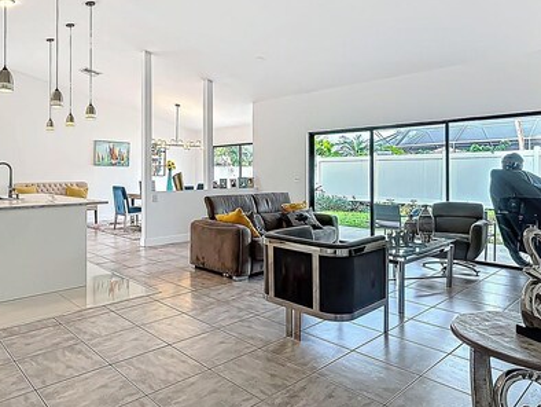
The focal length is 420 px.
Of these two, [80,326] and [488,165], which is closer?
[80,326]

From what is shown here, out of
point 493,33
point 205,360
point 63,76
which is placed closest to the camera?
point 205,360

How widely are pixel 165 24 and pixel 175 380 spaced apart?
4.82 m

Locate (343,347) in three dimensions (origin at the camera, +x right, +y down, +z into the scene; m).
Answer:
(0.51, 1.04, 3.29)

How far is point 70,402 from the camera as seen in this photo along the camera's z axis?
2345 millimetres

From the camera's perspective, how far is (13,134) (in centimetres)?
892

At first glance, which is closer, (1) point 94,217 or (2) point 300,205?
(2) point 300,205

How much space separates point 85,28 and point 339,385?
577 cm

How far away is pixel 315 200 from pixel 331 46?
3.18 metres

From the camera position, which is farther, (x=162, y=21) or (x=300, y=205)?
(x=300, y=205)

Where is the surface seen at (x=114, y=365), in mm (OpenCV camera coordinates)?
(-1048, 1069, 2800)

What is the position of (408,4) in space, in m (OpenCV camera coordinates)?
(1.47, -2.16, 4.64)

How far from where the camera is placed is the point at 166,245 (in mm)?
7327

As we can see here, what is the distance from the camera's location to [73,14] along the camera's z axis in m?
5.14

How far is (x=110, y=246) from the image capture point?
713 centimetres

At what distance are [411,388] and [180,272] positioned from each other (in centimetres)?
331

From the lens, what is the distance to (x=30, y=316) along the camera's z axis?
3.59m

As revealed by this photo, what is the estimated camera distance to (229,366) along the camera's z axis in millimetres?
2872

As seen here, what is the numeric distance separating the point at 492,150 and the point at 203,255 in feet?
13.7

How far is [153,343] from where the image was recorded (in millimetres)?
3178

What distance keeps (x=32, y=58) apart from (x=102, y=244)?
13.0 ft

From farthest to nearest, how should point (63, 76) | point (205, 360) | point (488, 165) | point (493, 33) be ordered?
point (63, 76) > point (488, 165) > point (493, 33) > point (205, 360)

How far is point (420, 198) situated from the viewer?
693 cm
